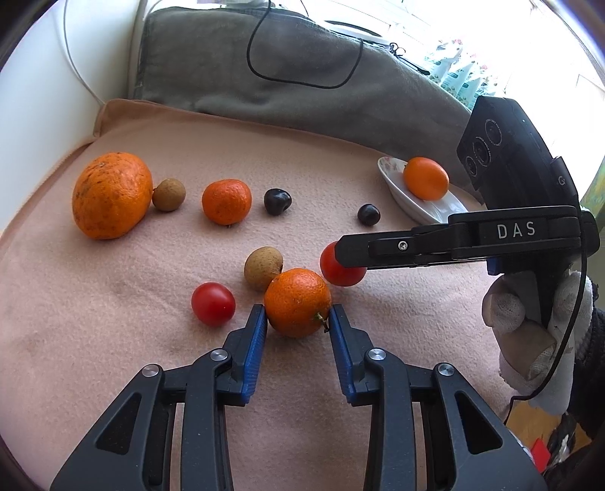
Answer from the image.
Which lies at the greater depth: the plate at pixel column 439, row 207 or the dark cherry at pixel column 278, row 200?
the plate
In this picture, how far from the camera is the cloth at pixel column 389, row 110?
around 0.304m
Planning a pinch grasp on the dark cherry at pixel column 278, row 200: how wide is it?
around 0.024m
The dark cherry at pixel column 278, row 200 is how far from the cloth at pixel column 389, row 110?
around 0.267m
